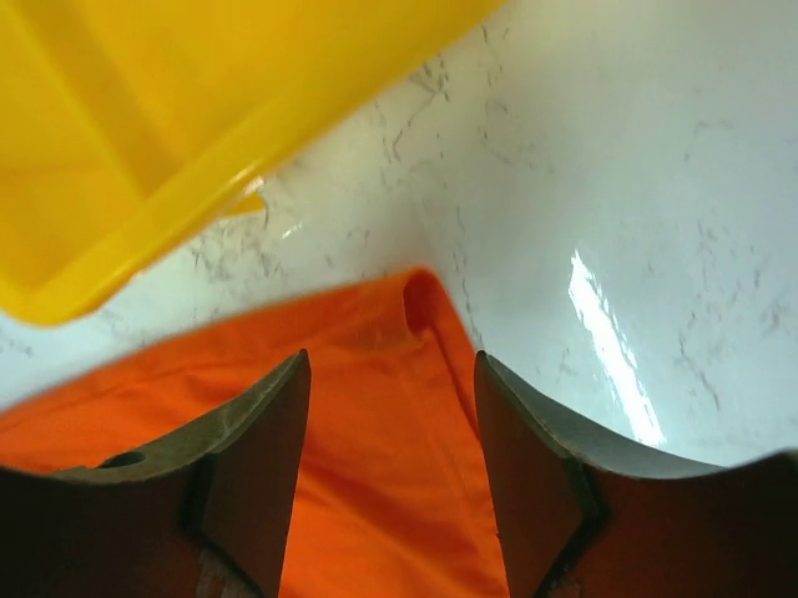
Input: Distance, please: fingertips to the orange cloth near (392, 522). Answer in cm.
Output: 8.4 centimetres
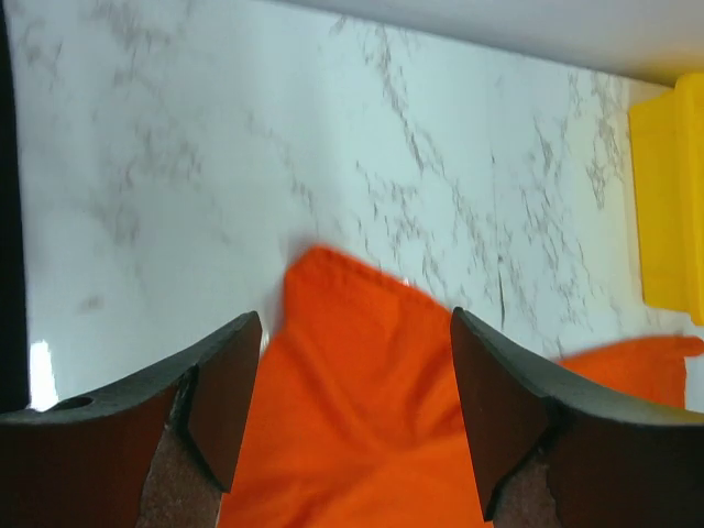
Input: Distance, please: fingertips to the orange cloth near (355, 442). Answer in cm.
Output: 17.6 centimetres
